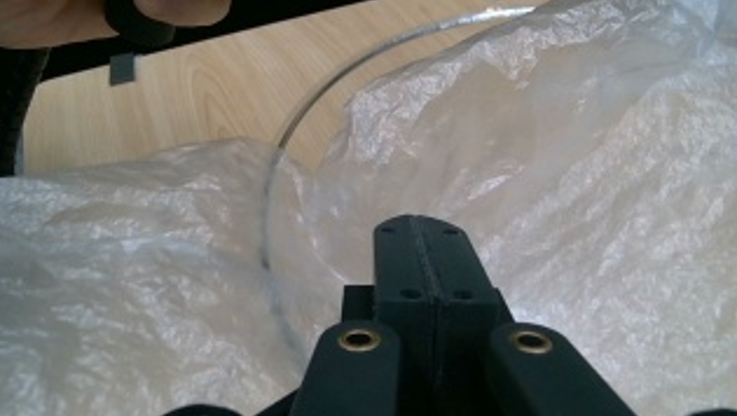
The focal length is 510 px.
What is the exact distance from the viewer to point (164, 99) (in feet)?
1.355

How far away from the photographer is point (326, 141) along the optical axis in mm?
371

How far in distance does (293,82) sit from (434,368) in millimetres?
373

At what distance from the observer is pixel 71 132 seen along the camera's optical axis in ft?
1.270

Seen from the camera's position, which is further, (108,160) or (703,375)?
(108,160)

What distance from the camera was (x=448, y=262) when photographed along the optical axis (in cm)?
9.4

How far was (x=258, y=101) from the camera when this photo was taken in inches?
15.97

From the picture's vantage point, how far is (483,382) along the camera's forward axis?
3.06 inches

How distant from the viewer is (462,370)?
80mm

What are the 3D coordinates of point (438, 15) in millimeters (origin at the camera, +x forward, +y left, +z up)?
(492, -67, 185)

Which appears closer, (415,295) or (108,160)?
(415,295)

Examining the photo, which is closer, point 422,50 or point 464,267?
point 464,267

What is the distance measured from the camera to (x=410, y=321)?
0.079 meters

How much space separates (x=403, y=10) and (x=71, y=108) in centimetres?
31.0

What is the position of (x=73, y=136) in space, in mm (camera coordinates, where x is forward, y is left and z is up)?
(384, 222, 54)

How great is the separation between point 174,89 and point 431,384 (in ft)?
1.315
